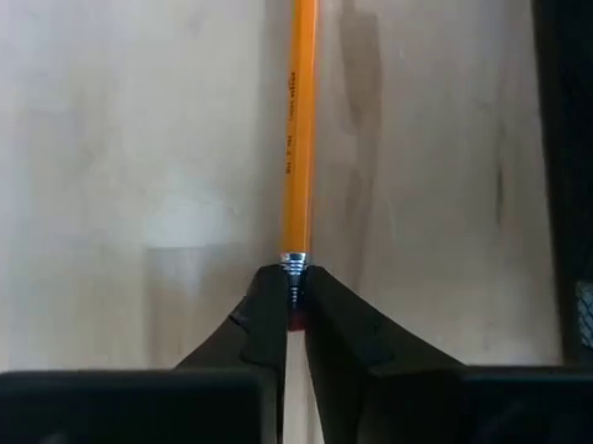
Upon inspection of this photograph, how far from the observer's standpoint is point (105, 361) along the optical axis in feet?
0.34

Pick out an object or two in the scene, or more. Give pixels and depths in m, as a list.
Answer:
- orange pencil [299, 137]: 0.101 m

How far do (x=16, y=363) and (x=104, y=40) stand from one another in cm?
8.9

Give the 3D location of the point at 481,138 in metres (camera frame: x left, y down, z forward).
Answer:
(-0.050, -0.022, 0.112)

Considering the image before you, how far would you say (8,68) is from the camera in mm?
100

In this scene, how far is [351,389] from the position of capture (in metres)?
0.07

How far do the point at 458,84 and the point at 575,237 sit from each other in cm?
5.2

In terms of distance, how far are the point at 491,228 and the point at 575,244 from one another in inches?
0.91

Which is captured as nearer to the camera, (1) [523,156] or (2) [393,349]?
(2) [393,349]

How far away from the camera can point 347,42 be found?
0.11 metres

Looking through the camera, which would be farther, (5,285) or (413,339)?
(5,285)

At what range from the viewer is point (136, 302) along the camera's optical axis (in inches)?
4.10

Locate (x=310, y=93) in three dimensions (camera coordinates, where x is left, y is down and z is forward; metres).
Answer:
(-0.003, -0.033, 0.102)

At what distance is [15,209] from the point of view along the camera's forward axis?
0.10 m

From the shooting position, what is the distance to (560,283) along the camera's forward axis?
0.12 meters

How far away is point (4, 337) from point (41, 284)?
17mm

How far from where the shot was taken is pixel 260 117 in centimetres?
10.7
